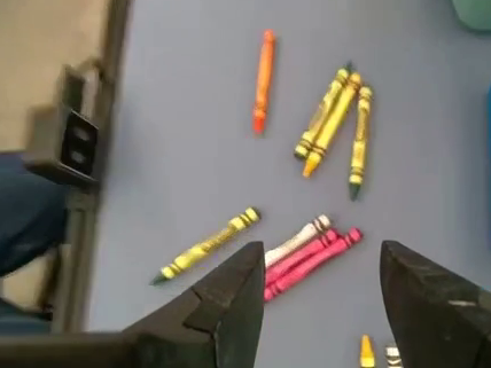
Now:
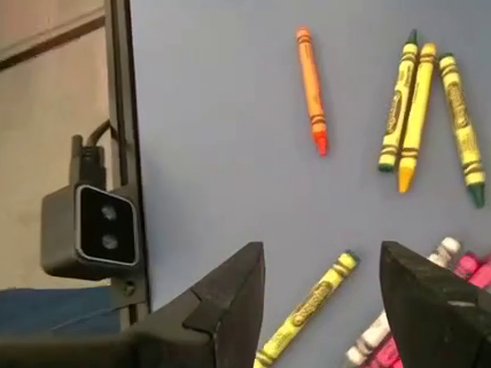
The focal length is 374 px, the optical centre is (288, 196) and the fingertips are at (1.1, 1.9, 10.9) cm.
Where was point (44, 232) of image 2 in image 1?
[30, 136]
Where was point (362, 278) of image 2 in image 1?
[261, 228]
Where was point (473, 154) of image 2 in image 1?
[359, 162]
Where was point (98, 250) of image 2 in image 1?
[68, 160]
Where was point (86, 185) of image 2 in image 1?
[72, 110]
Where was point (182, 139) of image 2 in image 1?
[155, 93]
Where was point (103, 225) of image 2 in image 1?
[77, 143]
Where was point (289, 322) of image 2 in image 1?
[199, 247]
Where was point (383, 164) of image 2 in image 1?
[297, 152]
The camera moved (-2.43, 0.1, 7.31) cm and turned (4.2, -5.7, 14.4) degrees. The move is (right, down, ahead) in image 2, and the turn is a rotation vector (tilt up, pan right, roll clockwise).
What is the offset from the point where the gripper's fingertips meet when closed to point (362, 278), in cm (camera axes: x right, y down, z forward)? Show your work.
Same point in image 1: (261, 228)
Lens distortion: small
Corrected for the turn = (261, 228) rotated by (-4.2, 5.7, -14.4) degrees = (310, 257)
Shift in x = 310 - 362 = -52 px
Pixels from centre = 310 - 288 = 22 px
Depth = (focal length · move right - pixels from centre · move ahead) / shift = (374 · (-2.43) - 22 · 7.31) / (-52) = (-908.82 - 160.82) / (-52) = -1069.64 / (-52) = 20.6 cm
Right of the camera = (x - centre x) · depth / focal length = (362 - 288) · 20.6 / 374 = 4.1 cm
Down from the camera = (y - centre y) · depth / focal length = (278 - 196) · 20.6 / 374 = 4.5 cm
From the fingertips = (right, down, depth) - fingertips = (4.1, 4.5, 20.6) - (1.1, 1.9, 10.9) = (3.0, 2.6, 9.7) cm
Would the fingertips close on that exact spot? no
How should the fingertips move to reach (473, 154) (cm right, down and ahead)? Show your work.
Same point in image 1: (359, 162)
Lens distortion: small
Corrected for the turn = (359, 162) rotated by (-4.2, 5.7, -14.4) degrees = (390, 167)
Shift in x = 390 - 473 = -83 px
Pixels from centre = 390 - 288 = 102 px
Depth = (focal length · move right - pixels from centre · move ahead) / shift = (374 · (-2.43) - 102 · 7.31) / (-83) = (-908.82 - 745.62) / (-83) = -1654.44 / (-83) = 19.9 cm
Right of the camera = (x - centre x) · depth / focal length = (473 - 288) · 19.9 / 374 = 9.8 cm
Down from the camera = (y - centre y) · depth / focal length = (154 - 196) · 19.9 / 374 = -2.2 cm
From the fingertips = (right, down, depth) - fingertips = (9.8, -2.2, 19.9) - (1.1, 1.9, 10.9) = (8.7, -4.1, 9.0) cm
Would the fingertips close on that exact spot? no
